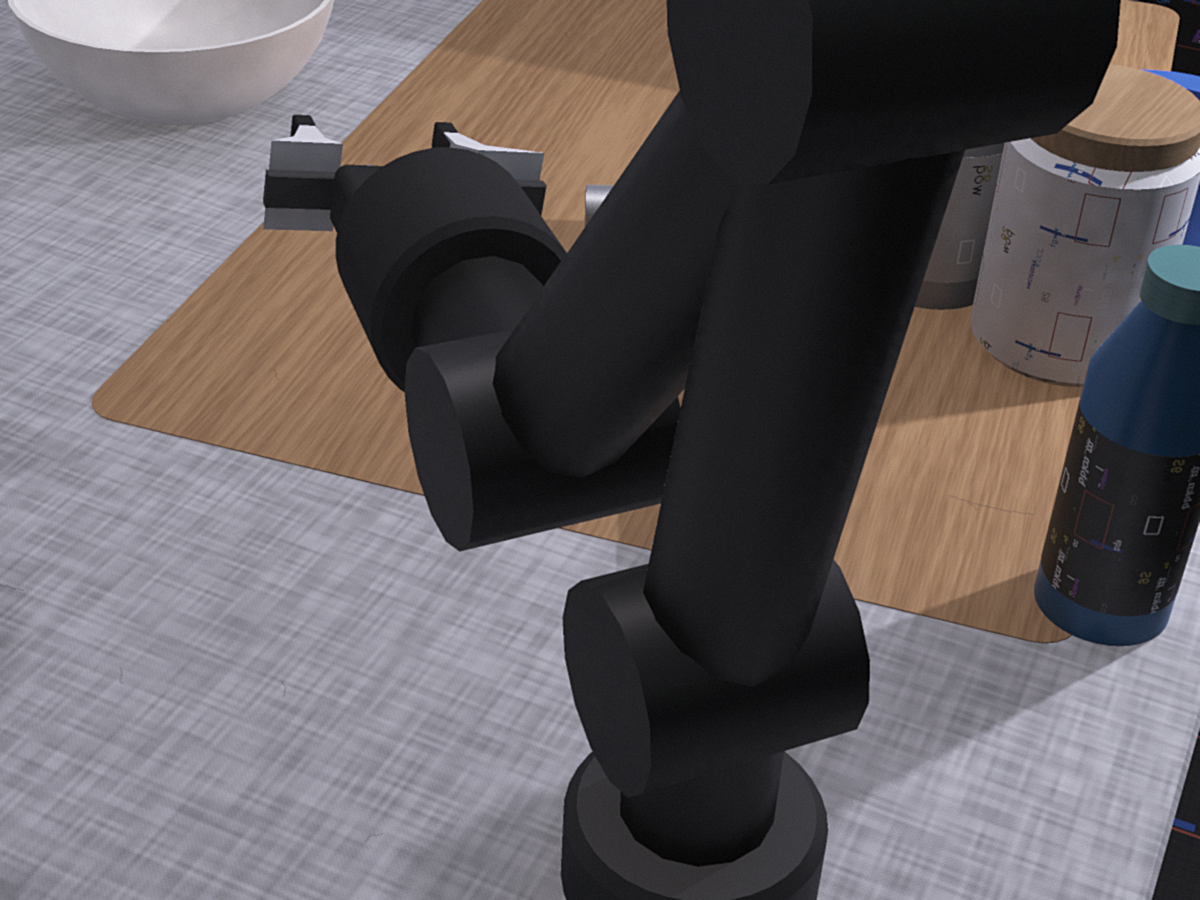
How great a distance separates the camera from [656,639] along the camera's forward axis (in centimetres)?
47.6

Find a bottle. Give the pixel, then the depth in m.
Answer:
(1131, 469), 0.618 m

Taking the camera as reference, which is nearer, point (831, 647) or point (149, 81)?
point (831, 647)

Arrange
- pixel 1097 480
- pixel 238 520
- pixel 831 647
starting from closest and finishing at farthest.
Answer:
1. pixel 831 647
2. pixel 1097 480
3. pixel 238 520

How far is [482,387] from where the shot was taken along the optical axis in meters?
0.513

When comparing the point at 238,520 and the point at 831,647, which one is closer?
the point at 831,647

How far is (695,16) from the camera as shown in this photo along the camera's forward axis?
0.359 m

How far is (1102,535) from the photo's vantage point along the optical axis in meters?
0.638

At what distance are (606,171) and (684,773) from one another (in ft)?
1.688

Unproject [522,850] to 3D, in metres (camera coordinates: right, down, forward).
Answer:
(-0.025, 0.128, 0.575)

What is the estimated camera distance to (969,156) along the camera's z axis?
2.625 feet

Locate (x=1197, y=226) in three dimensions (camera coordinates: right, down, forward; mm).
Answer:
(296, -111, 889)

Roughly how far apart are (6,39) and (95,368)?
357 mm

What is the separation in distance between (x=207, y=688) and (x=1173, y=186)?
43.5 centimetres

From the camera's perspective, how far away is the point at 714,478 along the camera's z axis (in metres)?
0.430

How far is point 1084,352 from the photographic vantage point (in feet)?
2.567

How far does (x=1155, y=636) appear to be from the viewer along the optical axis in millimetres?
669

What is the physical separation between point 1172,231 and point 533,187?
275 mm
